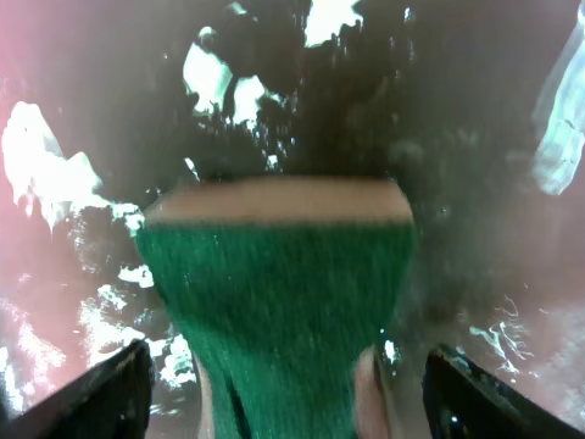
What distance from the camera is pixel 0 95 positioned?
9.0cm

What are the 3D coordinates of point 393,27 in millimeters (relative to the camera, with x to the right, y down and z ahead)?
(22, -41, 85)

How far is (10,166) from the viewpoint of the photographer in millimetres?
95

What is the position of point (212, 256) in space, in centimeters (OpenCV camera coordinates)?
(-1.6, 0.7, 7.8)

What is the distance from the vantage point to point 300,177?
9.5 centimetres

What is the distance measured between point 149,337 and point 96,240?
3.1 centimetres

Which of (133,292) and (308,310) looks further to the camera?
(133,292)

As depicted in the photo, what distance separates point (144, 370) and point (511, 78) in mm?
106

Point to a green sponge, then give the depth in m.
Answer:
[278, 304], 0.081 m

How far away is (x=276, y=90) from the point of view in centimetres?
8.9

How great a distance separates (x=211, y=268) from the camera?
7.9 centimetres

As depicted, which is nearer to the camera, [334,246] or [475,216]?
[334,246]

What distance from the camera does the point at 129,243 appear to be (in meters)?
0.101

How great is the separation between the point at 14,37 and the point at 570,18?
0.121m

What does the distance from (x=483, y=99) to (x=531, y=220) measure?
0.033 meters

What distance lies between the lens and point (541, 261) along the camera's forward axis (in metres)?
0.101

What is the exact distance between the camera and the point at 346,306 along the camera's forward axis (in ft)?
0.270
